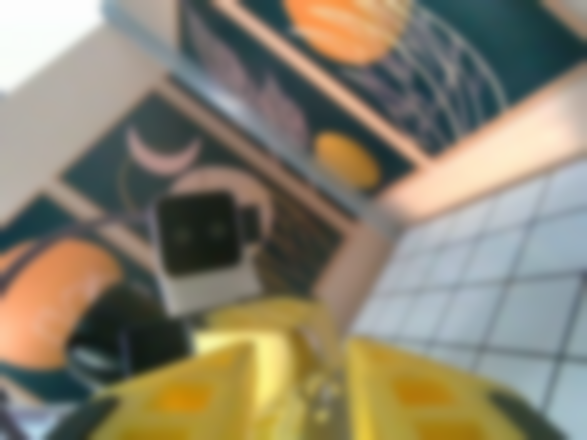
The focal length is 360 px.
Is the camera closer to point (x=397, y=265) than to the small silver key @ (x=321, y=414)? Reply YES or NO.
NO
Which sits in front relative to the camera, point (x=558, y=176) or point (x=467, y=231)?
Point (x=558, y=176)
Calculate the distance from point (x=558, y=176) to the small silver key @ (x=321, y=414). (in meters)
~0.566 meters
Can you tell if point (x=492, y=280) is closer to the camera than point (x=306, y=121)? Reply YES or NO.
YES
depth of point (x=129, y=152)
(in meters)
~0.840 meters
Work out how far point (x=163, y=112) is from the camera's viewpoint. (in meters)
~0.885 meters
